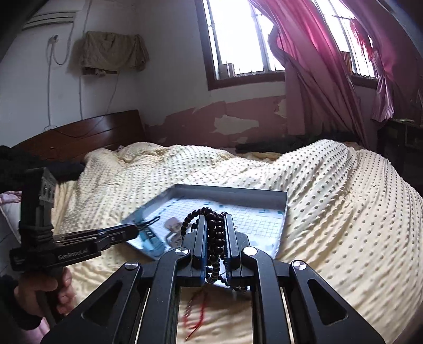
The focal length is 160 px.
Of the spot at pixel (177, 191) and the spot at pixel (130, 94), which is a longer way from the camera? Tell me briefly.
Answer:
Farther: the spot at pixel (130, 94)
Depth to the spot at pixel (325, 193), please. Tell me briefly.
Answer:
Approximately 293 mm.
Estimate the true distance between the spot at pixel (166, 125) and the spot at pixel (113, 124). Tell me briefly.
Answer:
Looks like 548 mm.
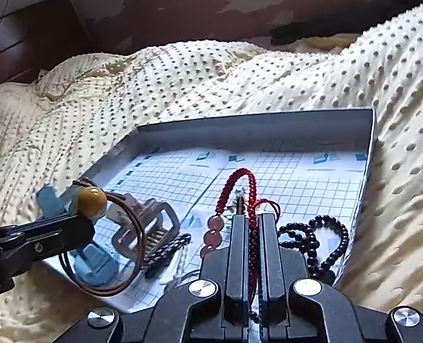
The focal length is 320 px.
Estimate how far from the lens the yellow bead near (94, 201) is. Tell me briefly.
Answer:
Approximately 175 mm.
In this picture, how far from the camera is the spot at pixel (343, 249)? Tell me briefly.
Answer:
Roughly 183 mm.
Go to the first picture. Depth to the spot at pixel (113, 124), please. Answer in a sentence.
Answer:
The camera is 1297 mm from the spot at pixel (113, 124).
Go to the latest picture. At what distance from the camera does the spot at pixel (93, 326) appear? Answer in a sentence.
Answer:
It's about 67 mm away.
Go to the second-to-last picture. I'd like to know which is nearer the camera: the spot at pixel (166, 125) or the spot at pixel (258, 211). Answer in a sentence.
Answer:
The spot at pixel (258, 211) is in front.
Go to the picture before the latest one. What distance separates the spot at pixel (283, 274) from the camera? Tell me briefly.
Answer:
Around 64 mm.
